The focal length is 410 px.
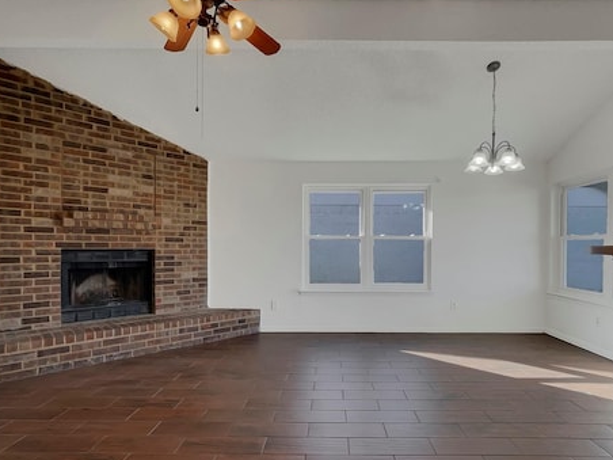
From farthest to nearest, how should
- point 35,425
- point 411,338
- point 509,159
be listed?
point 411,338 → point 509,159 → point 35,425

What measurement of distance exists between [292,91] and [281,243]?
2.00 metres

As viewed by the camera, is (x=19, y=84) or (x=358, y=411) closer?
(x=358, y=411)

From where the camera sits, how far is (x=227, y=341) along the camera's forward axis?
16.0ft

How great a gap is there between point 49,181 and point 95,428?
8.40 feet

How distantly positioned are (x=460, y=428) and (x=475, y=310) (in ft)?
9.54

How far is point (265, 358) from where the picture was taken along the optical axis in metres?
4.06

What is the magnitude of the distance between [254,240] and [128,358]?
198 centimetres

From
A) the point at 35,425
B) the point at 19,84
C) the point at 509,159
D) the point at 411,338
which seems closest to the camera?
the point at 35,425

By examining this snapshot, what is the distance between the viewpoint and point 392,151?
496cm

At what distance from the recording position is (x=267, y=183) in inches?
211

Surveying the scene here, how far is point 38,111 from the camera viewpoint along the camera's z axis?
4066mm

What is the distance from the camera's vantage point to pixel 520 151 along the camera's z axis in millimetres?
4781

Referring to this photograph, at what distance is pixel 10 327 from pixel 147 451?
2388mm

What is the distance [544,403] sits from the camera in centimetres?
280

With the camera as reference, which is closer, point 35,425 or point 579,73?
point 35,425

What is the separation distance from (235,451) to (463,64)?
3.39 meters

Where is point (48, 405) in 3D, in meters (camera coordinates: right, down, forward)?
(-1.79, 1.23, 2.94)

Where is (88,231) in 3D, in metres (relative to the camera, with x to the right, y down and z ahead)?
(-2.19, 0.03, 4.35)

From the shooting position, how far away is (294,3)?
2.95m

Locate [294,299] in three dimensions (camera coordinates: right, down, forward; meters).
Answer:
(-0.14, 0.90, 5.29)

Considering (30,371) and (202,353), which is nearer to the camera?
(30,371)

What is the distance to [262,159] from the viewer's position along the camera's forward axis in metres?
5.30
